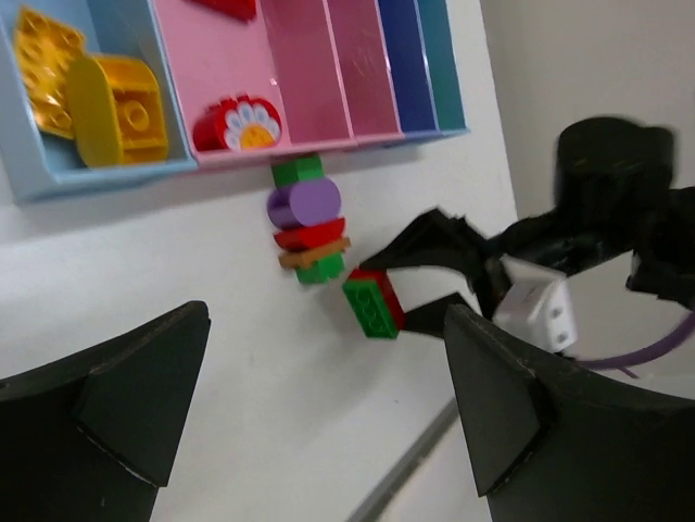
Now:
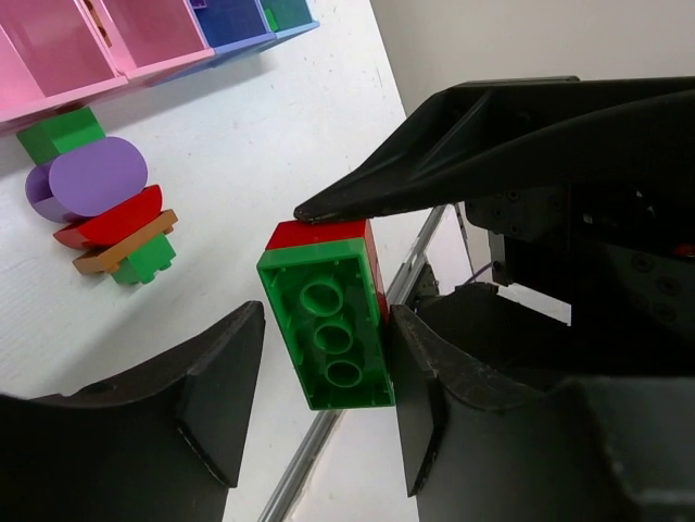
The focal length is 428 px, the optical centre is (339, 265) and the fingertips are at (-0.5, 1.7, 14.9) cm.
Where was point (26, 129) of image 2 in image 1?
[277, 164]
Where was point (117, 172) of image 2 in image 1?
[326, 201]
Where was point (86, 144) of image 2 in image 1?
[313, 179]
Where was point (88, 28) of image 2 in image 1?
[342, 103]
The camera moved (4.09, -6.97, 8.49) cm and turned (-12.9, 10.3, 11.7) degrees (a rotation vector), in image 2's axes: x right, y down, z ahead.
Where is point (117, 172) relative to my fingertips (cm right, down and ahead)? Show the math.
In image 1: (326, 201)
Lens distortion: small
Without the rotation = (326, 201) rotated by (12.9, -10.3, -11.7) degrees = (220, 107)
Parallax in x = 220 - 117 = 103 px
Pixels from centre = 220 - 339 = -119 px
Depth = (focal length · move right - pixels from centre · move ahead) / parallax = (428 · 4.09 - (-119) · 8.49) / 103 = (1750.52 - (-1010.31)) / 103 = 2760.83 / 103 = 26.8 cm
Right of the camera = (x - centre x) · depth / focal length = (117 - 339) · 26.8 / 428 = -13.9 cm
Down from the camera = (y - centre y) · depth / focal length = (172 - 265) · 26.8 / 428 = -5.8 cm
Offset = (right, down, depth) - fingertips = (-13.9, -5.8, 26.8) - (-0.5, 1.7, 14.9) = (-13.4, -7.5, 11.9) cm
Between the fingers? no
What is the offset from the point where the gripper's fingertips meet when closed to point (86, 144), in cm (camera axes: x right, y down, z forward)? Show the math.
In image 1: (313, 179)
Lens distortion: small
Without the rotation = (313, 179) rotated by (12.9, -10.3, -11.7) degrees = (200, 84)
Parallax in x = 200 - 86 = 114 px
Pixels from centre = 200 - 339 = -139 px
Depth = (focal length · move right - pixels from centre · move ahead) / parallax = (428 · 4.09 - (-139) · 8.49) / 114 = (1750.52 - (-1180.11)) / 114 = 2930.63 / 114 = 25.7 cm
Right of the camera ≈ -15.4 cm
Down from the camera ≈ -7.4 cm
Offset = (right, down, depth) - fingertips = (-15.4, -7.4, 25.7) - (-0.5, 1.7, 14.9) = (-14.9, -9.1, 10.8) cm
Between the fingers? no
